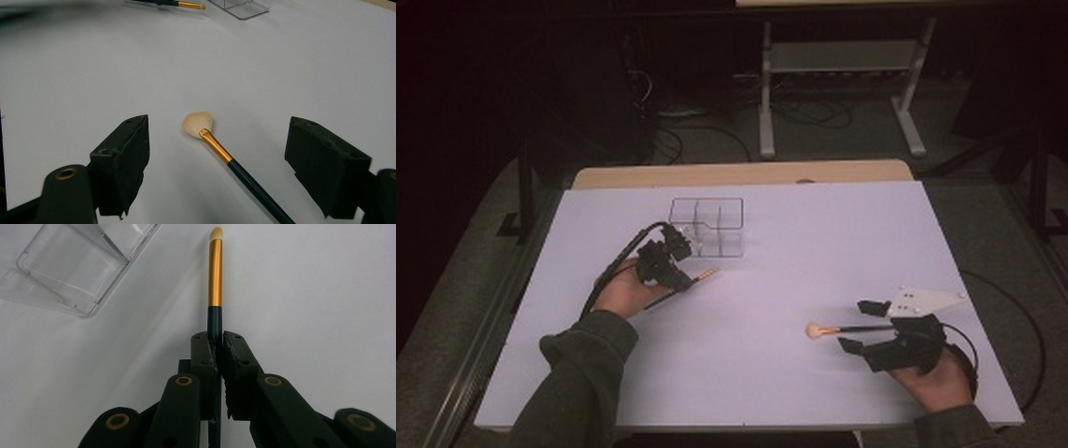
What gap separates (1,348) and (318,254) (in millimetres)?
202

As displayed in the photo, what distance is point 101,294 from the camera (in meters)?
0.12

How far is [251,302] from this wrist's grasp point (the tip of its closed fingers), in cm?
3.7

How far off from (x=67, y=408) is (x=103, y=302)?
6.8 centimetres

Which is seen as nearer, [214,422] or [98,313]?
[214,422]

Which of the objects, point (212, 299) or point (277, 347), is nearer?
point (212, 299)

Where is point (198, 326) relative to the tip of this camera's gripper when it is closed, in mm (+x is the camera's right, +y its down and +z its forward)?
(-9, -13, 9)

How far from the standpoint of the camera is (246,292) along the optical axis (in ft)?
0.40

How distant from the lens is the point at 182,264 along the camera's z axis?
12.4 centimetres

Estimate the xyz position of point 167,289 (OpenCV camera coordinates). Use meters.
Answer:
(-0.019, -0.028, 0.123)

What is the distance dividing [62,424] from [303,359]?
0.15 meters

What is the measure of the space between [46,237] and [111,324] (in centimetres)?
6.7

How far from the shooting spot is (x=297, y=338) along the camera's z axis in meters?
0.12

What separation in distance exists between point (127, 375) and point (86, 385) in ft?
0.08

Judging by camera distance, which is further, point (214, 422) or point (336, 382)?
point (336, 382)

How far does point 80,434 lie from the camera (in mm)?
121

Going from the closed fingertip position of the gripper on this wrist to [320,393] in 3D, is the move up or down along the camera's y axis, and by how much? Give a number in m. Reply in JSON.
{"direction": "down", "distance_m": 0.027}

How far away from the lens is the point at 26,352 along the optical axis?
0.402ft

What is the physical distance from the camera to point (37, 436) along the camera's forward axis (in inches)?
4.75

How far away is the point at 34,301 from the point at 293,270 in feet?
0.53

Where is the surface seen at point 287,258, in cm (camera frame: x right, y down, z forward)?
(5.5, -4.7, 12.4)

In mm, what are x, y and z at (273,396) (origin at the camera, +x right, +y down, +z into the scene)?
(23, 18, 61)

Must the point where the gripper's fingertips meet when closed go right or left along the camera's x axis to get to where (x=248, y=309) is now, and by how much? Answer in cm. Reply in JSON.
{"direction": "right", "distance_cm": 2.1}

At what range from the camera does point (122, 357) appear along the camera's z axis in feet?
0.40

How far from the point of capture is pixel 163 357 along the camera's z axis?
4.80 inches
